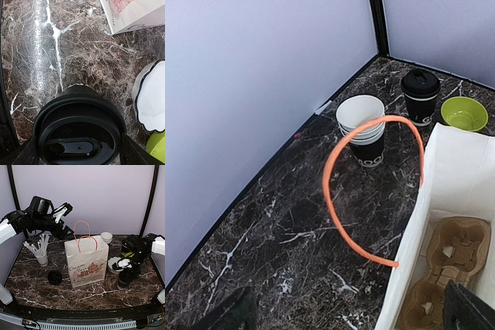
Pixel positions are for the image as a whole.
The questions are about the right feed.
Q1. Compute the lateral displacement of the brown cup carrier at column 450, row 271 from the center of the fingertips. A rough figure will do. Tell me briefly.
A1. 162 millimetres right, more or less.

Q2. please estimate depth for the brown cup carrier at column 450, row 271
A rough figure will do. Tell me briefly.
A2. Roughly 337 millimetres from the viewpoint.

Q3. Project the fingertip-to-bag at column 478, row 178 vector onto the approach axis: how long is it? A rough figure will do. Tell me briefly.
A3. Around 176 millimetres to go.

Q4. lateral offset of the bag at column 478, row 178 from the end effector's fingertips. A rough figure will do. Tell me briefly.
A4. That's 158 millimetres right.

